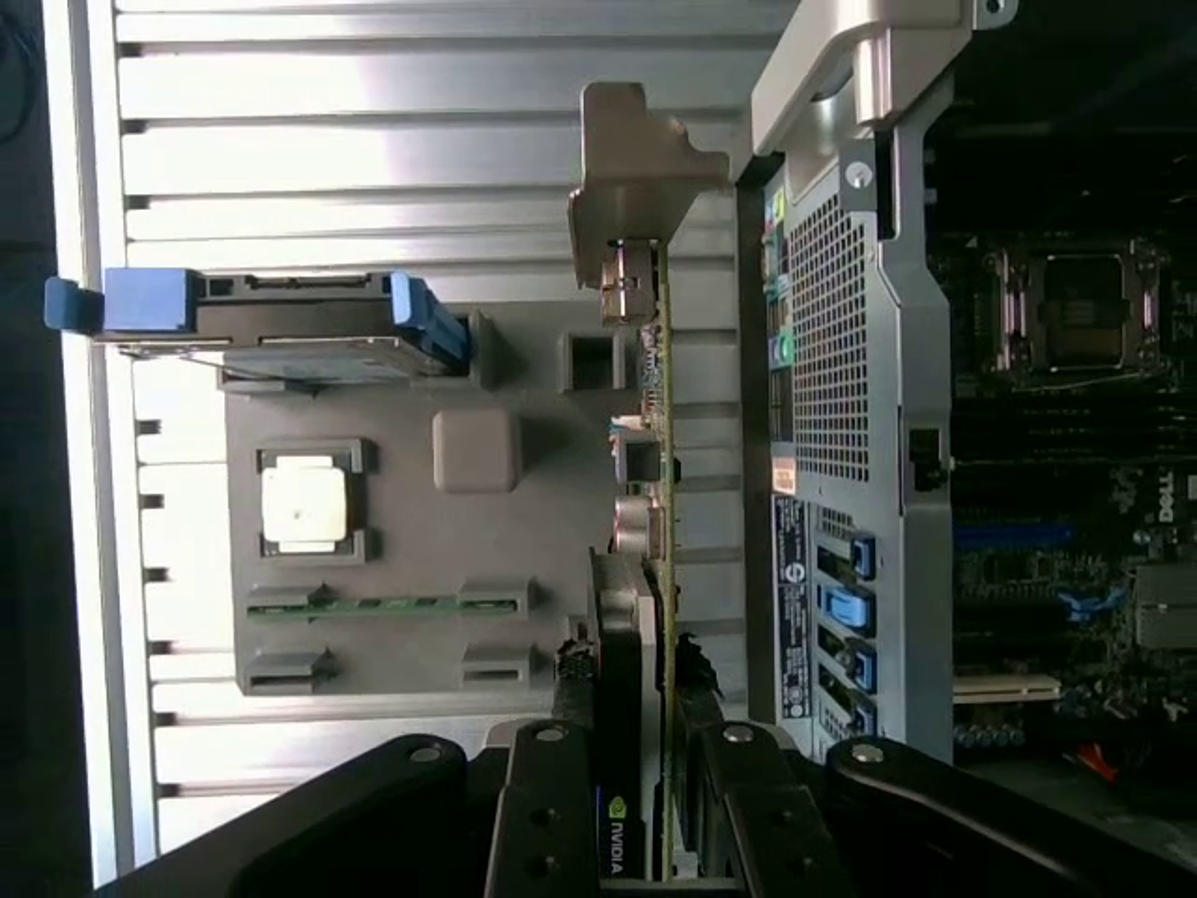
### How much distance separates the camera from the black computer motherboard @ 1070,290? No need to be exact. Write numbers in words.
thirty-eight centimetres

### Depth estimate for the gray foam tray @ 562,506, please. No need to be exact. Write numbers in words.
forty centimetres

